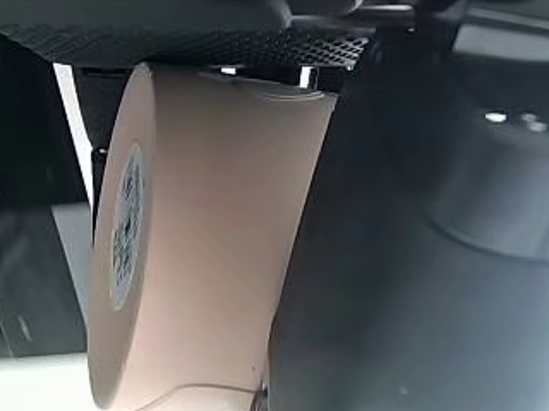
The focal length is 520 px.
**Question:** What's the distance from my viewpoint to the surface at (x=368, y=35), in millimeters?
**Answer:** About 83 millimeters from the camera.

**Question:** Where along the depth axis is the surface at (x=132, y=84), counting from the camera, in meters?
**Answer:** 0.105 meters or so.

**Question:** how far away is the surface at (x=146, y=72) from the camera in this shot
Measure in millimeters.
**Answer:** Roughly 97 millimeters.

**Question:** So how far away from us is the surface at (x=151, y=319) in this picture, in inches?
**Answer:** Close to 3.4 inches.

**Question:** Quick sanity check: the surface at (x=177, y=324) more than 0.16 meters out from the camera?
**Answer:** No.

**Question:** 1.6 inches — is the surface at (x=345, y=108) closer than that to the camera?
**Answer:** No.

